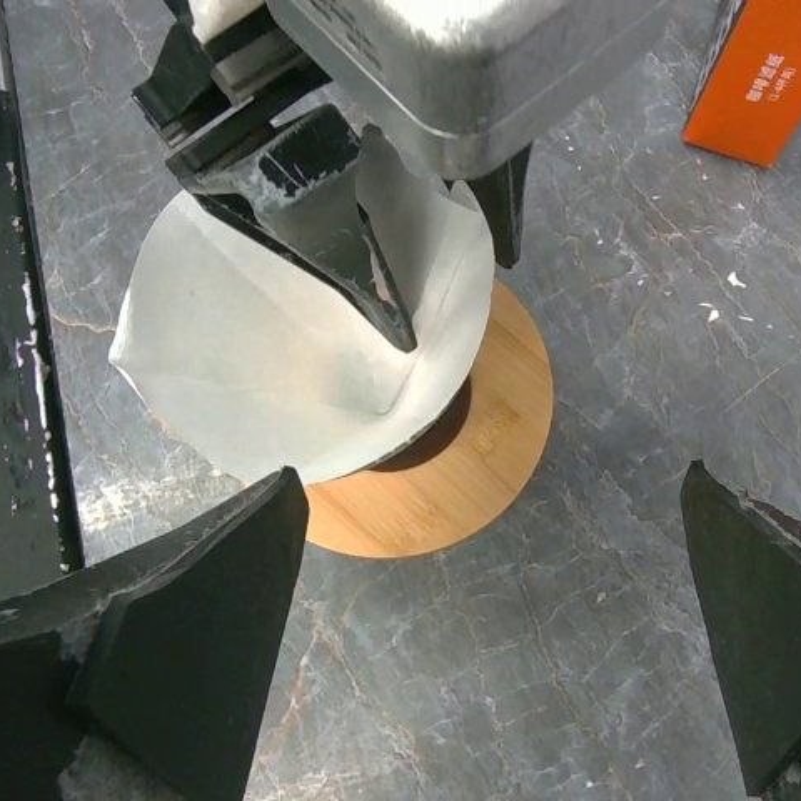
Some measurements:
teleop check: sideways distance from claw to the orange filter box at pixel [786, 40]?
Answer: right: 13.1 cm
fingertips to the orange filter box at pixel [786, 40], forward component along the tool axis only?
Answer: 25.1 cm
